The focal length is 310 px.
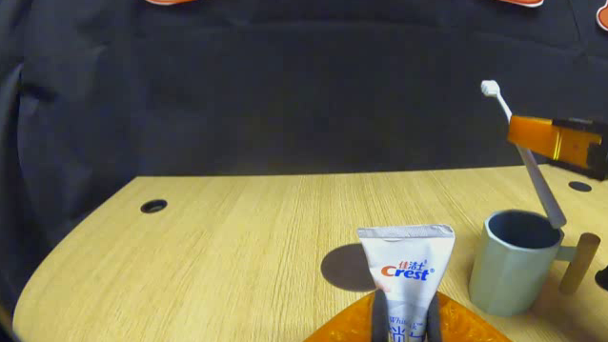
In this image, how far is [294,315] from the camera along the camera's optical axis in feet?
0.910

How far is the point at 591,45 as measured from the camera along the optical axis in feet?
1.260

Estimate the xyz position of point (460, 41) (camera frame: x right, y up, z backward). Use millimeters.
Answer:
(262, 268, -446)

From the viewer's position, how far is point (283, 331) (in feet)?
0.849

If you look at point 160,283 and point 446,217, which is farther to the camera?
point 446,217

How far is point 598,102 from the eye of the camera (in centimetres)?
45.2

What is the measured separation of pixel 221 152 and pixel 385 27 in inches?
15.96

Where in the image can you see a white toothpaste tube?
(405, 265)

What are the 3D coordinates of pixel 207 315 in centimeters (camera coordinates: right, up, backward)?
(-11.5, -16.6, -27.9)

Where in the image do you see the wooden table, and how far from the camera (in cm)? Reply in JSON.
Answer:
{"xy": [195, 260], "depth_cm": 36.8}

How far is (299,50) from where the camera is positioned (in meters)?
0.484

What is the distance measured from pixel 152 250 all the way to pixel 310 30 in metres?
0.450

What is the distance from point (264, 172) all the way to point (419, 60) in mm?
386

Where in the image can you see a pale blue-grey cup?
(510, 279)

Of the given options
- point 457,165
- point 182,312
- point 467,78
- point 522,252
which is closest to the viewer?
point 522,252

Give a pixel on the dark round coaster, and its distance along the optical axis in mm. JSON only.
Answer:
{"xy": [343, 268], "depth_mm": 340}

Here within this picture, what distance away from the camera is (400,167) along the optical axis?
597mm

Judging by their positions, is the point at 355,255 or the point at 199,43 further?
the point at 199,43

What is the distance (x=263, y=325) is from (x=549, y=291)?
309 mm

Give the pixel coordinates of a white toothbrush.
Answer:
(543, 189)

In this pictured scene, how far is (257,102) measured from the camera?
542 millimetres

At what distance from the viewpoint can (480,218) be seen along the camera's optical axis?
15.70 inches
